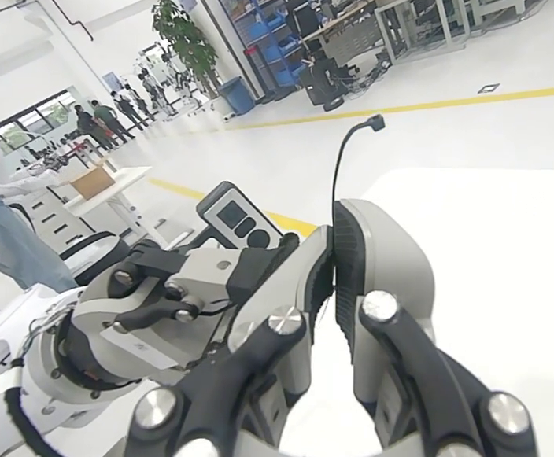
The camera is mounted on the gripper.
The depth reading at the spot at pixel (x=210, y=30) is 543 cm.
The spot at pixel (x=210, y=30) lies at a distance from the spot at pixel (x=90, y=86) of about 279 cm.
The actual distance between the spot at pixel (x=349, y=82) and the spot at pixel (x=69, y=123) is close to 516 cm.
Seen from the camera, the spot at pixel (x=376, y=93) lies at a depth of 344 cm.
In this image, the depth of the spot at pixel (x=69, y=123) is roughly 667 cm.
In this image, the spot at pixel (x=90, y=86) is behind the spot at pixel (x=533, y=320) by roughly 656 cm.
